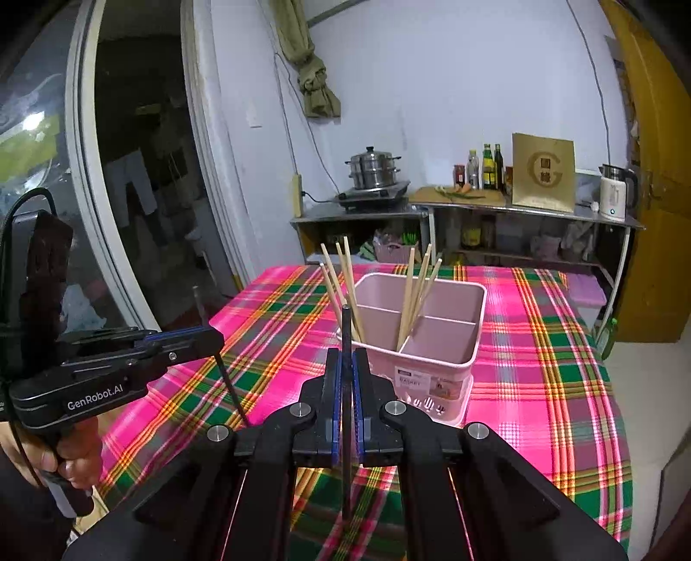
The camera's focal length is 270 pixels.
Q: In terms of distance to the camera, which is greater: the spot at pixel 315,120 or the spot at pixel 375,216?
A: The spot at pixel 315,120.
Q: Tell me how far into the scene the spot at pixel 485,200 sits, measured from the camera. In cm, please.
A: 101.1cm.
Q: how far away is the spot at pixel 164,359 from the camera in this shot
In cm, please.
A: 12.1cm.
Q: The spot at pixel 502,430 and the spot at pixel 258,367: which of them is farther from the lens?
A: The spot at pixel 258,367.
Q: Is the spot at pixel 540,329 nearer than 84cm to the camera or not? True or false?
A: True.
